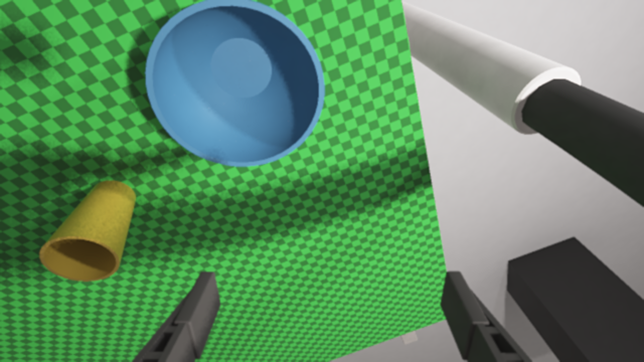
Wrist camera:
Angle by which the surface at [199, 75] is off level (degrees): 47
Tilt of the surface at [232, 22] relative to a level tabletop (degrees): 51
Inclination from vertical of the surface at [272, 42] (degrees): 42
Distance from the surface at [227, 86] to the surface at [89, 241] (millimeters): 231
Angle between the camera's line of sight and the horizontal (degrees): 52
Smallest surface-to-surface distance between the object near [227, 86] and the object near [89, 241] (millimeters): 122
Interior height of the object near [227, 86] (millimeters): 69
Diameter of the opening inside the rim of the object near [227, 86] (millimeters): 135
